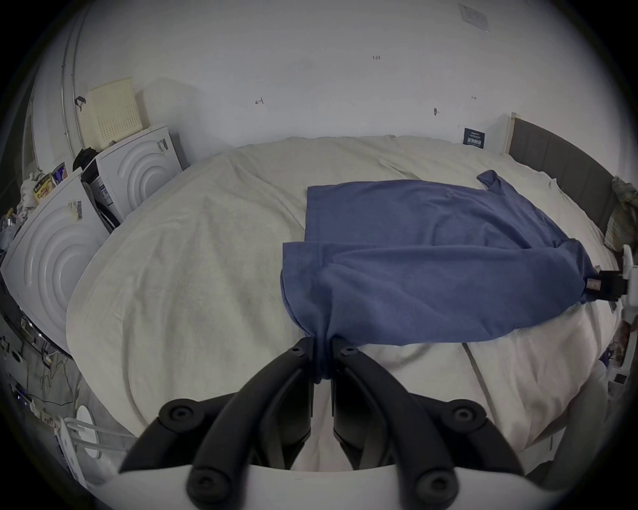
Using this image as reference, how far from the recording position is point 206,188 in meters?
0.468

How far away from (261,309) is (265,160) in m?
0.553

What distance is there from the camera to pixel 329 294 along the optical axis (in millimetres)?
166

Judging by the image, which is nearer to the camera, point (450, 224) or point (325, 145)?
point (450, 224)

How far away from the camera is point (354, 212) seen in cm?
29.3

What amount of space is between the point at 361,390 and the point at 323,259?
163mm

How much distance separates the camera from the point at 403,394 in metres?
0.052

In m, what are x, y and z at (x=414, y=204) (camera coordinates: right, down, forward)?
(0.161, -0.087, 0.288)

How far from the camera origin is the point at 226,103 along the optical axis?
77.5 centimetres

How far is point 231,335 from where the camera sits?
17.5 cm

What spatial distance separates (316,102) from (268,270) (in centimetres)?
99.4

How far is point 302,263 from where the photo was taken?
212 mm

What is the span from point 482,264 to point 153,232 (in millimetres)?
644

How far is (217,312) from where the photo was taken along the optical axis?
0.196m

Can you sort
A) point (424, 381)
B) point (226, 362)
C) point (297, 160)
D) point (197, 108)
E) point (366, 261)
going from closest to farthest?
point (424, 381) < point (226, 362) < point (366, 261) < point (297, 160) < point (197, 108)

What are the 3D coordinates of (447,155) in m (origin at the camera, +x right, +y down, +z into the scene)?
(0.494, -0.385, 0.555)

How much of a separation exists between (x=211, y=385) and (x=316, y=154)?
630 mm

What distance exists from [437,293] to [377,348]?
0.088m

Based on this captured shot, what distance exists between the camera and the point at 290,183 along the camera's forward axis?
0.404 m

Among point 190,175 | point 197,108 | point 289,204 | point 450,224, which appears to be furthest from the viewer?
point 197,108

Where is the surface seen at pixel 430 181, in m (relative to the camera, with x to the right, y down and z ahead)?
(0.262, -0.175, 0.377)

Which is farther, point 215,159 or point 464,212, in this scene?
point 215,159

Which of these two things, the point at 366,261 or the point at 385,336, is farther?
the point at 366,261
